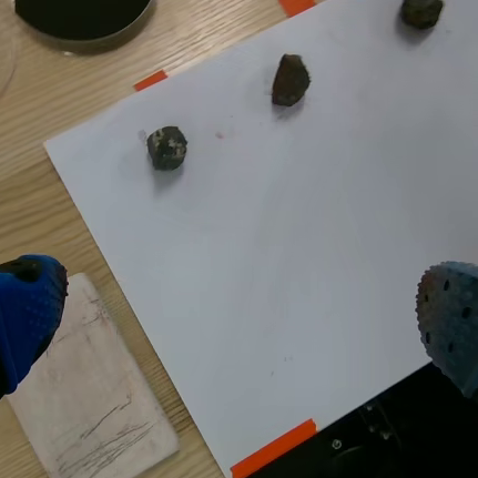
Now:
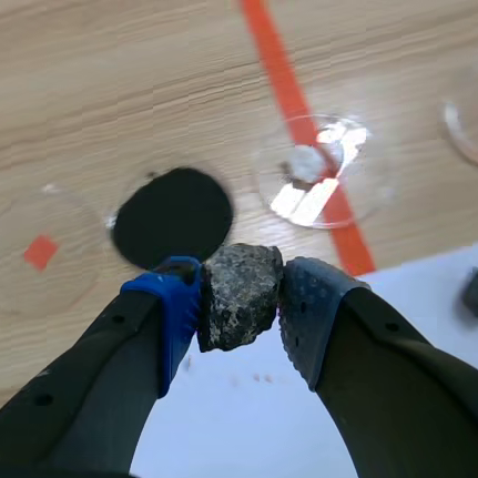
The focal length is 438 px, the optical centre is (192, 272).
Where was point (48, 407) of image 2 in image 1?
on the gripper
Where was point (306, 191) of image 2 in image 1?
out of view
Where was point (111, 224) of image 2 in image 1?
[13, 5]
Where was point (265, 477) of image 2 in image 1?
[251, 225]
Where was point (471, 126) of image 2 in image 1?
out of view
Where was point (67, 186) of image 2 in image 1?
out of view
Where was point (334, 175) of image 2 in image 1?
out of view
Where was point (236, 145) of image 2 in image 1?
out of view
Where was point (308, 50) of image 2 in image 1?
out of view
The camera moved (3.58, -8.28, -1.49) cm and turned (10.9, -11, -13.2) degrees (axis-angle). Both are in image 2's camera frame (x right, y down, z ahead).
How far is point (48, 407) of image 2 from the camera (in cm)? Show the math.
In image 1: it moves with the camera, so can't triangulate
Depth ≈ 7.6 cm
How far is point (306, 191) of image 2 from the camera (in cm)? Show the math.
In image 1: out of view, so can't triangulate
Depth ≈ 29.4 cm
